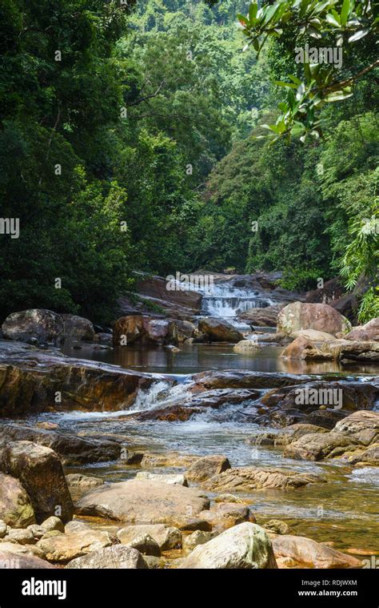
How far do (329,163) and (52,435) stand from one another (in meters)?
25.9

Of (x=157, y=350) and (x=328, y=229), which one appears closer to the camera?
(x=157, y=350)

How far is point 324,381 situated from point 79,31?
397 inches

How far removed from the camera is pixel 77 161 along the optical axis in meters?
26.4

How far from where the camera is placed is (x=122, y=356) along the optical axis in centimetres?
2016

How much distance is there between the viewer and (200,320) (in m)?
27.1

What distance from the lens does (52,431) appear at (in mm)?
9383

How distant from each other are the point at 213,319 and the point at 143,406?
12.9 meters

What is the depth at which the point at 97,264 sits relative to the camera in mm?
25656

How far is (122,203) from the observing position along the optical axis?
32281 millimetres

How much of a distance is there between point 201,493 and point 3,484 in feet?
6.43

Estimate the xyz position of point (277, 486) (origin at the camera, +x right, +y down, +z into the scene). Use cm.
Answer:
(95, 198, 772)

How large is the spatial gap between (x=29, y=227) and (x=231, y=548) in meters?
21.1

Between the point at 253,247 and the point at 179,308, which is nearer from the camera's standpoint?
the point at 179,308

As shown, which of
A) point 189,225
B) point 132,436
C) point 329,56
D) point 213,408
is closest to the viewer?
point 132,436

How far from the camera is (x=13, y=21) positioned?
13.4m

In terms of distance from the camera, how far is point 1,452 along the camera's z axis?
6.47 m

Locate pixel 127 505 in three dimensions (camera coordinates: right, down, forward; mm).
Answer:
(-558, 1814, 6391)

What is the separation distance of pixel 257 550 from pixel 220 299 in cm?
3188

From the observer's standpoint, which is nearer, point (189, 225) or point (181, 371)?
point (181, 371)

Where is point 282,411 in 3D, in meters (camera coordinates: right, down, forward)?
(1.65, 1.90, 12.60)

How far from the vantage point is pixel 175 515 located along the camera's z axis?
6223 millimetres

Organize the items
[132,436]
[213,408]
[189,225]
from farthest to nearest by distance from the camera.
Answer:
[189,225]
[213,408]
[132,436]
